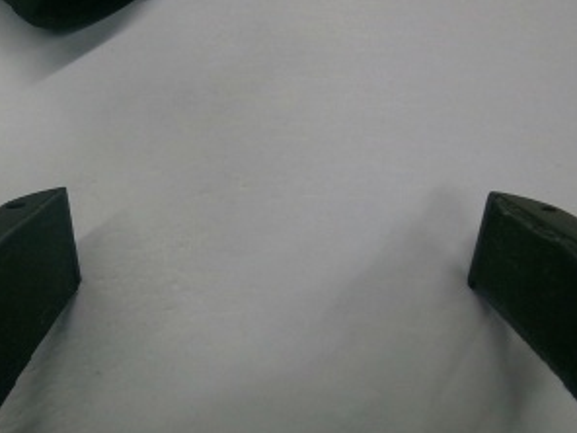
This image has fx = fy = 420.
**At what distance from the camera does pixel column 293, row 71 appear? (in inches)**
5.0 in

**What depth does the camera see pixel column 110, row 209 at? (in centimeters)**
10.2 cm

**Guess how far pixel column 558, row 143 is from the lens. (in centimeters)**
12.7 cm

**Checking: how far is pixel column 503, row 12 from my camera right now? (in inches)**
5.8 in

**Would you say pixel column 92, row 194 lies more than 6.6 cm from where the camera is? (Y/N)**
Y

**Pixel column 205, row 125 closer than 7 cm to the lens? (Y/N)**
N

